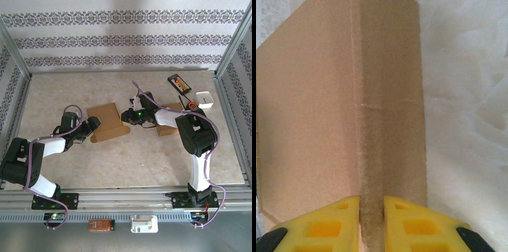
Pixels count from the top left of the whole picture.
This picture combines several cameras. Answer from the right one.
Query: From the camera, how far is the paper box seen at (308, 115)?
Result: 12.6 cm or so.
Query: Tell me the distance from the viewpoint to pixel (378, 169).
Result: The camera is 8.8 cm from pixel (378, 169).
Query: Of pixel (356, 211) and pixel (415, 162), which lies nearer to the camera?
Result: Closer: pixel (356, 211)
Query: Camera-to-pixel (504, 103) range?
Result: Maybe 9.4 cm.
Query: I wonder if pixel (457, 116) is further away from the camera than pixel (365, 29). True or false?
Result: true
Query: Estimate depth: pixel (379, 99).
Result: It's about 9.3 cm away.
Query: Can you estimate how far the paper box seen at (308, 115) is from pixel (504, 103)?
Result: 10.5 cm
